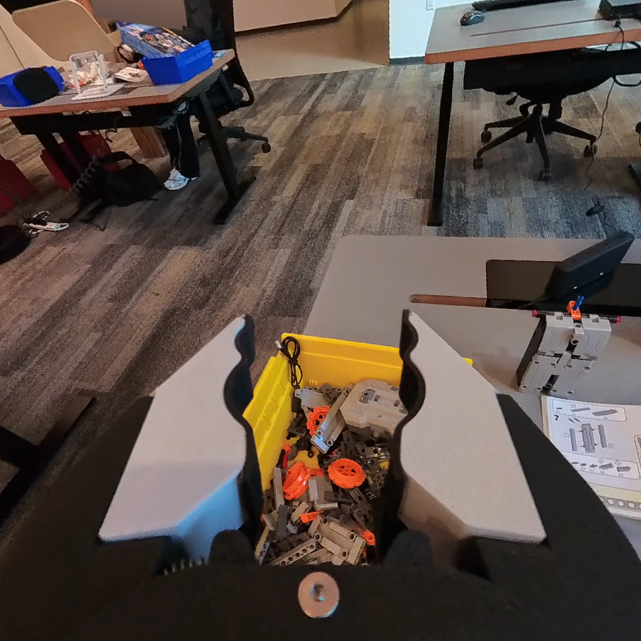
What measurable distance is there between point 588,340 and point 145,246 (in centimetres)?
235.4

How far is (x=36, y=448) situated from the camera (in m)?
1.267

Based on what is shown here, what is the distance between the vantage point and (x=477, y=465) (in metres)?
0.070

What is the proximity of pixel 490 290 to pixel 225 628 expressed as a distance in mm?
587

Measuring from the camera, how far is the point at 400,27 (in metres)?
3.780

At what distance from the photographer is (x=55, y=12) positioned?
164.9cm

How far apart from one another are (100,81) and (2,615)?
2525mm

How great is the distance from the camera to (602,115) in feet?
8.054

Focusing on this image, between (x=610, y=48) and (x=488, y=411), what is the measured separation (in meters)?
1.860

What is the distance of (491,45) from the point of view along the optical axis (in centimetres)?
127.8

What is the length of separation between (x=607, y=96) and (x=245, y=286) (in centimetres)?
296.8

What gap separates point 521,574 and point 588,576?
0.034 ft

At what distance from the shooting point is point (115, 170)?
2.634m

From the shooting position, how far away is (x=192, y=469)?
0.071 metres

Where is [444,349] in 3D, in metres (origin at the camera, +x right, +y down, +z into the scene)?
(0.038, 0.010, 0.107)

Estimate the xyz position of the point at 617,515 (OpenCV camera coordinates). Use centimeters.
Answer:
(28.7, 19.0, 31.9)

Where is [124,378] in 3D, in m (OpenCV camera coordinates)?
(-0.831, 0.261, 1.518)

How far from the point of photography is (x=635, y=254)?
556 millimetres
